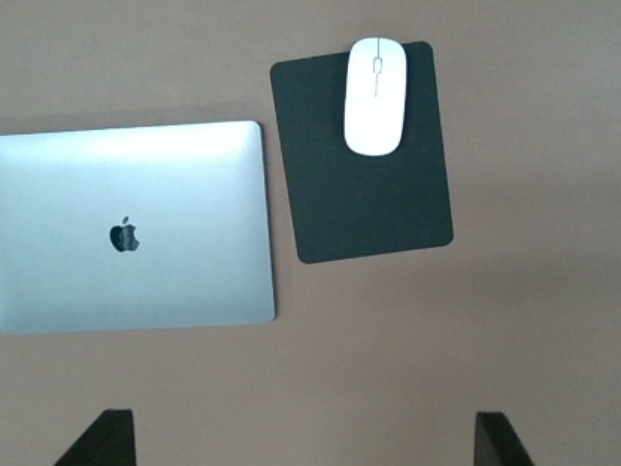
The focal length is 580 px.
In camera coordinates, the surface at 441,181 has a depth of 23 inches.
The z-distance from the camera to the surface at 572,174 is 23 inches.
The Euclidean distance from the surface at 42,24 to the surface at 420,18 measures 15 inches.
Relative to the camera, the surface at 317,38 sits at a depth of 23 inches.
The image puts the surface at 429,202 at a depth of 23 inches.
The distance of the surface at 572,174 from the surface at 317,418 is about 15 inches.
